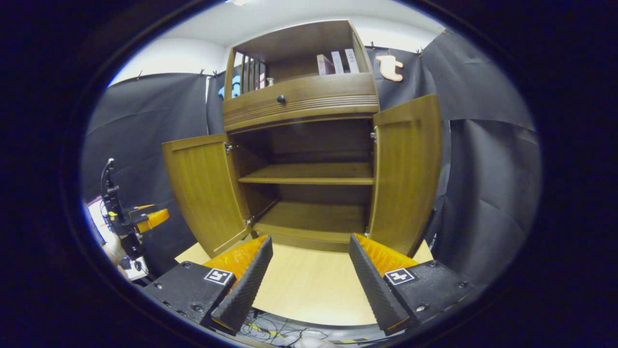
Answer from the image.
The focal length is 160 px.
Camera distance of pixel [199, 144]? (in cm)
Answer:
44.0
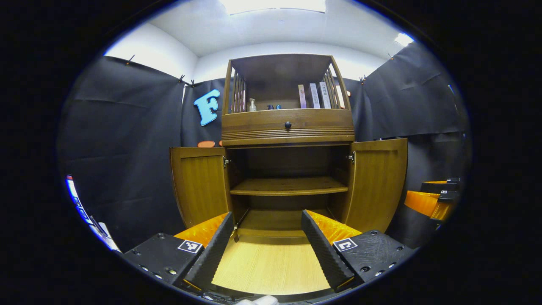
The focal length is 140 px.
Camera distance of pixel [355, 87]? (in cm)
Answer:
95.6
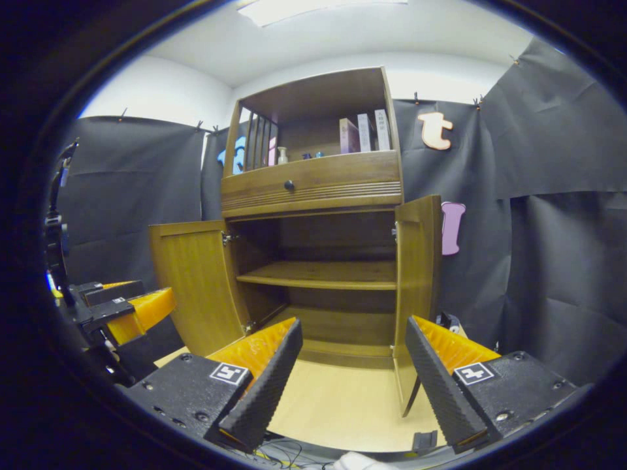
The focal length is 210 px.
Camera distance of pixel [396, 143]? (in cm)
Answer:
44.8
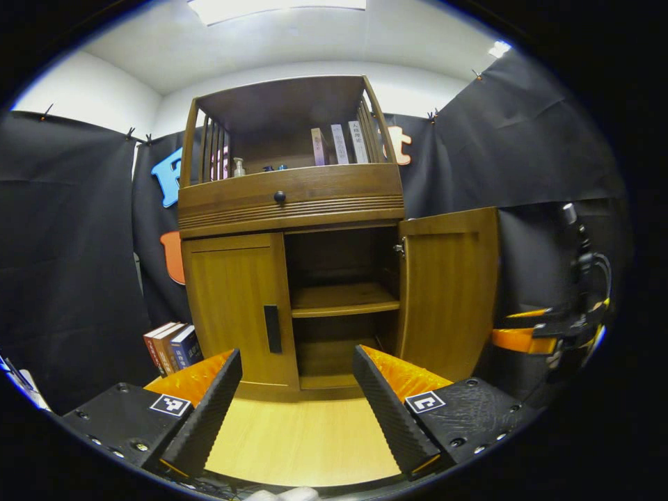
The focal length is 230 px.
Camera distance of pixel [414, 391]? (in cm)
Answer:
8.5
